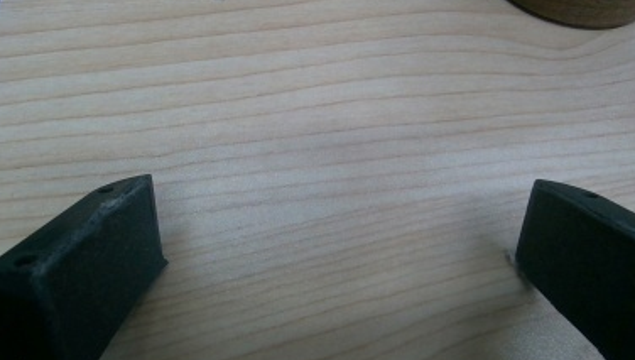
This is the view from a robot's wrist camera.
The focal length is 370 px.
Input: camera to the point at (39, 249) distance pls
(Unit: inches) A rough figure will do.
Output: Roughly 2 in.
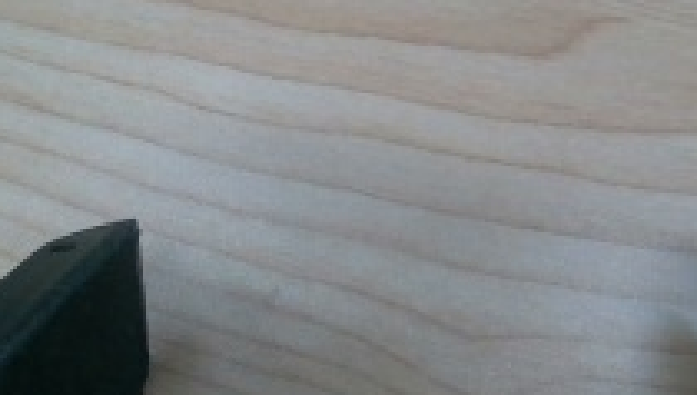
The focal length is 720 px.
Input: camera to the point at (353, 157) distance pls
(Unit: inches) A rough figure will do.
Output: Roughly 5 in.
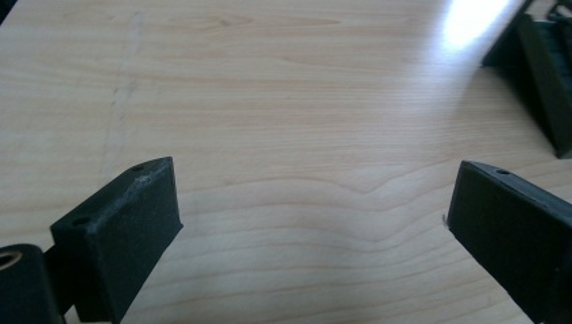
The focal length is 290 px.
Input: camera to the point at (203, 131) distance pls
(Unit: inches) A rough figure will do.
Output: Roughly 6 in.
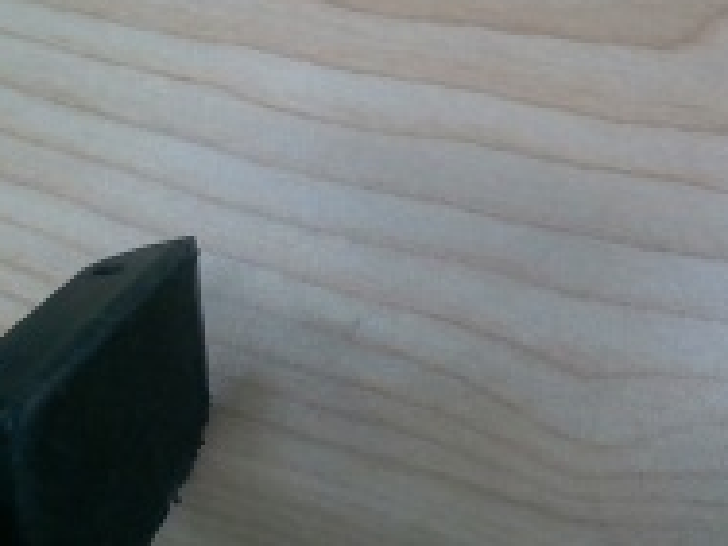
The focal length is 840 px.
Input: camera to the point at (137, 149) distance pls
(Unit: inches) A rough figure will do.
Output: Roughly 5 in.
